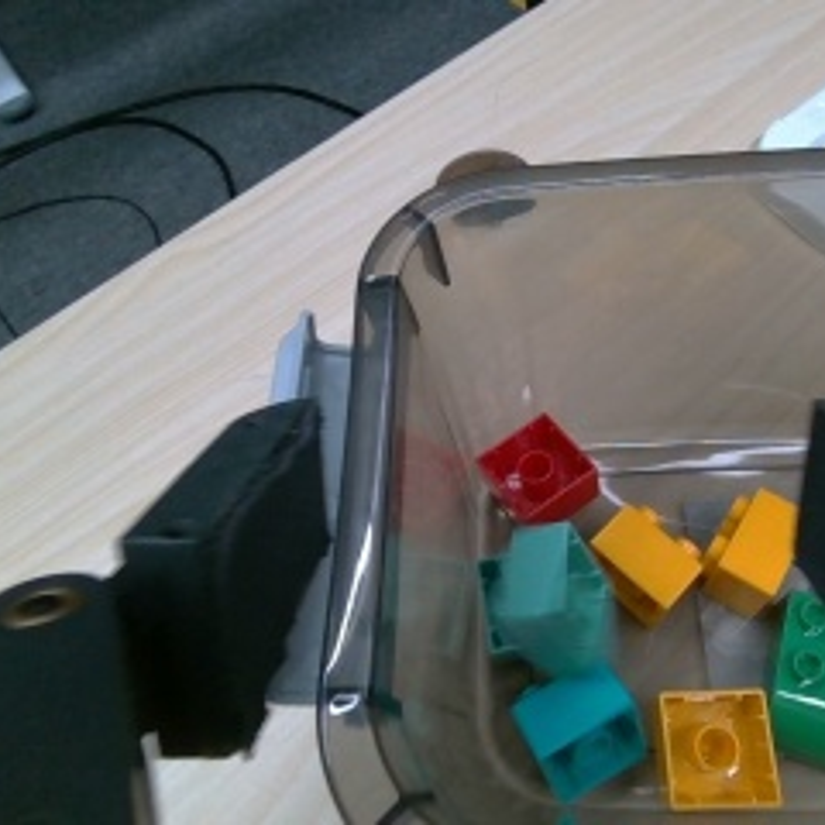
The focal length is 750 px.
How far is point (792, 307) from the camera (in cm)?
23.3
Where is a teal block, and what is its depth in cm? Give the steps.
Location: (575, 713)
Edges: (533, 755), (634, 704)
Size in pixels = √((634 - 533)² + (755 - 704)²) = 113 px
Actual size ≈ 3.2 cm
Depth = focal length × actual size / size in pixels = 750 × 3.2 / 113 = 21.2 cm
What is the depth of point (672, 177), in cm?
18.8
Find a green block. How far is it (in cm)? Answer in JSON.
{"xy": [823, 692], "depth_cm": 22.3}
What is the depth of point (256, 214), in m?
0.37
